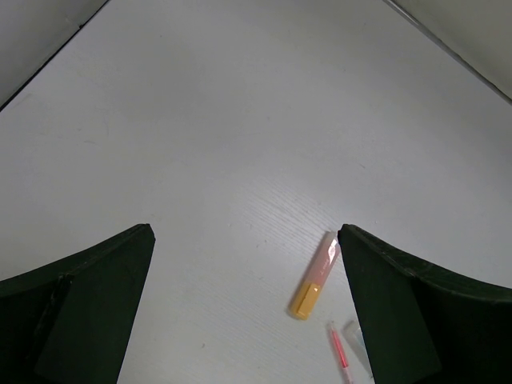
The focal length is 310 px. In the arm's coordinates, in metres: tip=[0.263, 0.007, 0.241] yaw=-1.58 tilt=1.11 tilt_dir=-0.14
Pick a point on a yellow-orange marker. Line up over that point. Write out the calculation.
Yellow-orange marker: at (305, 300)
Spot straight below the gripper: (203, 249)
Gap right in the image: about 0.123 m
Gap up in the image: about -0.061 m
Image right, in the arm's axes = (cos(yaw), sin(yaw)) = (cos(-1.58), sin(-1.58)) = (-0.009, -1.000)
Image up, in the arm's axes = (-sin(yaw), cos(yaw)) = (1.000, -0.009)
Move = gap right * image right + gap up * image up = 0.123 * (-0.009, -1.000) + (-0.061) * (1.000, -0.009) = (-0.062, -0.122) m
New position = tip + move = (0.263, 0.007) + (-0.062, -0.122) = (0.201, -0.115) m
Distance to move = sqrt((-0.062)^2 + (-0.122)^2) = 0.137 m
Lined up already (within 0.02 m)? 0.137 >= 0.02, so no
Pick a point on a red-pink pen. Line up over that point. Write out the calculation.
Red-pink pen: at (344, 363)
Spot straight below the gripper: (203, 249)
Gap right in the image: about 0.176 m
Gap up in the image: about -0.139 m
Image right, in the arm's axes = (cos(yaw), sin(yaw)) = (cos(-1.58), sin(-1.58)) = (-0.009, -1.000)
Image up, in the arm's axes = (-sin(yaw), cos(yaw)) = (1.000, -0.009)
Move = gap right * image right + gap up * image up = 0.176 * (-0.009, -1.000) + (-0.139) * (1.000, -0.009) = (-0.141, -0.175) m
New position = tip + move = (0.263, 0.007) + (-0.141, -0.175) = (0.122, -0.168) m
Distance to move = sqrt((-0.141)^2 + (-0.175)^2) = 0.225 m
Lined up already (within 0.02 m)? 0.225 >= 0.02, so no
